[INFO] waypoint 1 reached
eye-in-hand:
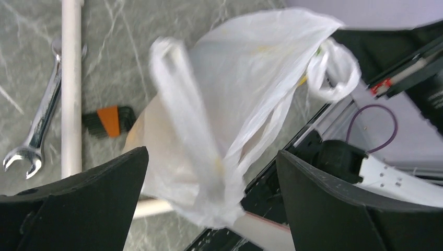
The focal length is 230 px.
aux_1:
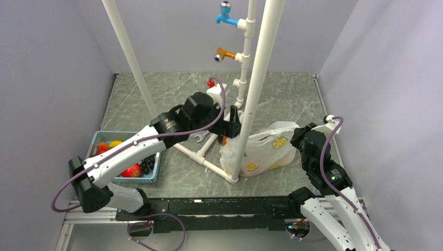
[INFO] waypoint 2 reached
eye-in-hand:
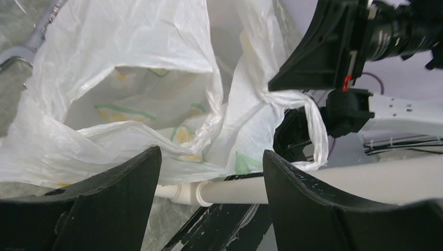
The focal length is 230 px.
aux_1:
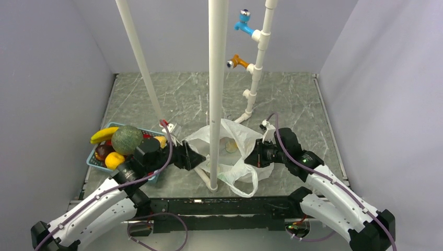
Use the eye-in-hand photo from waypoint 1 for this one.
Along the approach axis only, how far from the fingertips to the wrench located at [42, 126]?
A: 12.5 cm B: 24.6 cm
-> A
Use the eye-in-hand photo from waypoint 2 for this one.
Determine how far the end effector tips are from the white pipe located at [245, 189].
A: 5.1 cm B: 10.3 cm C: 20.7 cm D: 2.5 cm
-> B
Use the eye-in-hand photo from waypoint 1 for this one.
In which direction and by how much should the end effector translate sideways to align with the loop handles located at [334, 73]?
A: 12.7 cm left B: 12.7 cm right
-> B
